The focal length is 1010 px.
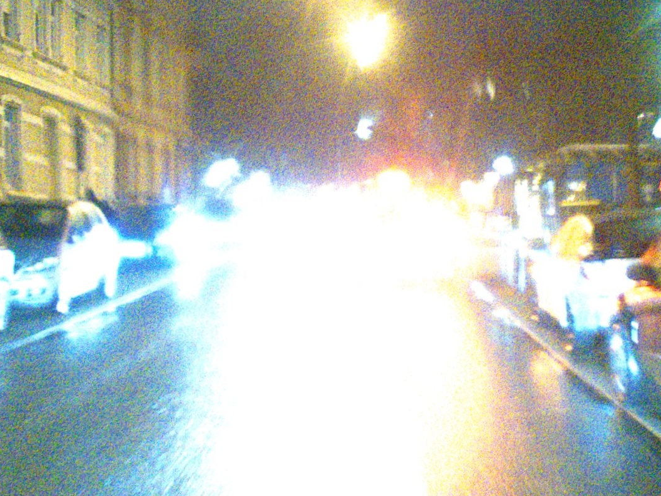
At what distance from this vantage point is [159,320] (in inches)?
533

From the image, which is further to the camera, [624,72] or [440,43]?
[440,43]

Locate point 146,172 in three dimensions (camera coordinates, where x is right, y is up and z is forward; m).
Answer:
(-7.50, 2.96, 41.73)

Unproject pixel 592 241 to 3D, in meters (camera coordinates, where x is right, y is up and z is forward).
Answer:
(2.54, 0.06, 9.61)

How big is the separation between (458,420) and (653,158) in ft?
89.8

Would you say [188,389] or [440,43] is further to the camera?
[440,43]

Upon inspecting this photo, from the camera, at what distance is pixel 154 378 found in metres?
8.98

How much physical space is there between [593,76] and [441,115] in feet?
98.6

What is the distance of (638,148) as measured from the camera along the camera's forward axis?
3137cm

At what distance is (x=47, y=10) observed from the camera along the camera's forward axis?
2878 cm

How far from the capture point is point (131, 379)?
355 inches

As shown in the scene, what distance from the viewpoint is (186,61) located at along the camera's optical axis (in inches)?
1904

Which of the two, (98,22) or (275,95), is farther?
(275,95)

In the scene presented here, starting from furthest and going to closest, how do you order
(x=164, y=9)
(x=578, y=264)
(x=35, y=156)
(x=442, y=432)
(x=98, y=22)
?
(x=164, y=9), (x=98, y=22), (x=35, y=156), (x=578, y=264), (x=442, y=432)

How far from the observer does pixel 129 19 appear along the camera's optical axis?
37.9 meters

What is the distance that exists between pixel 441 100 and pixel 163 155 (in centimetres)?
2239

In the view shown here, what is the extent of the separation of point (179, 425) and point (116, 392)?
1445 mm

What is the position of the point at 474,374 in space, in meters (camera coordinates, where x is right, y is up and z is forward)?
(1.33, -1.11, 9.27)

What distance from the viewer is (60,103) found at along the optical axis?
97.0 feet

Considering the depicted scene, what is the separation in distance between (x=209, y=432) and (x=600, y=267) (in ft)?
14.3

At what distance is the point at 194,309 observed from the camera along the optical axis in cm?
1479

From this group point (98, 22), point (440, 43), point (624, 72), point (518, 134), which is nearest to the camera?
point (624, 72)

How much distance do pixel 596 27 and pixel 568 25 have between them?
1894mm
